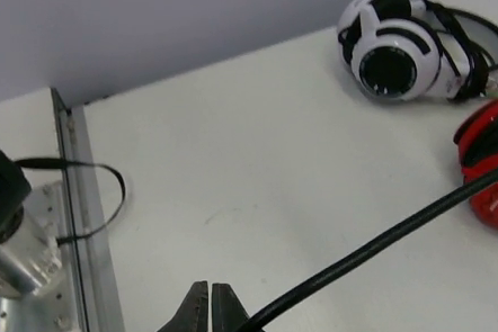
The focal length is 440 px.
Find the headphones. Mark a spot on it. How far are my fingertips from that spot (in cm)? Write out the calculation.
Where the fingertips would meet: at (208, 286), depth ≈ 14.9 cm
Headphones: at (397, 56), depth ≈ 48.6 cm
Forward = object depth - fingertip depth = 48.6 - 14.9 = 33.7 cm
Right of the fingertips ≈ 20.4 cm
Down from the fingertips ≈ -20.0 cm
Straight-line distance = √(forward² + right² + down²) = √(33.7² + 20.4² + (-20.0)²) = 44.2 cm
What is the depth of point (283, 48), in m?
0.640
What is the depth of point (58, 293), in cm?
45.5
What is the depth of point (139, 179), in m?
0.542
